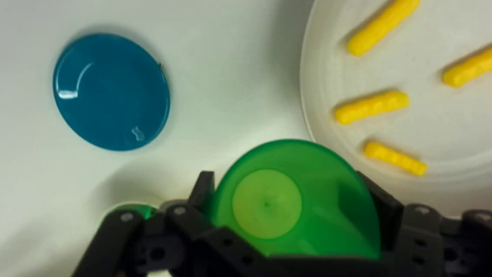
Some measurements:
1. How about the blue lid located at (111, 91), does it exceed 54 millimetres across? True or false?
True
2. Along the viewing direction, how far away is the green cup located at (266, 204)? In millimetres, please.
157
